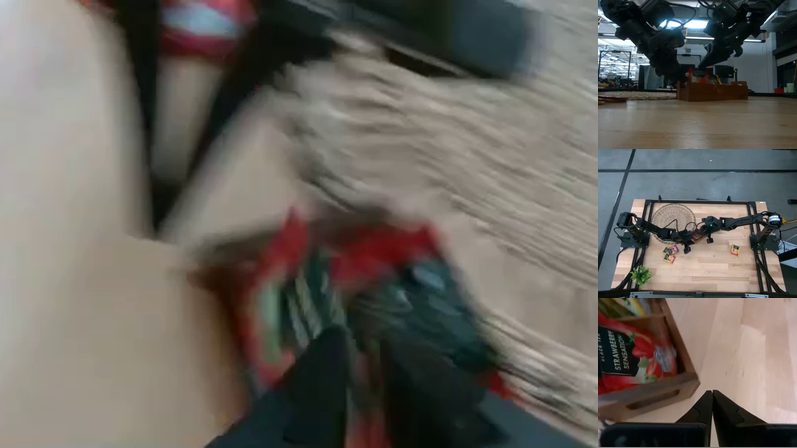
Prompt: What is the fingertip distance to the red sachets at pixel (x=323, y=303)?
Response: 0.044 metres in a straight line.

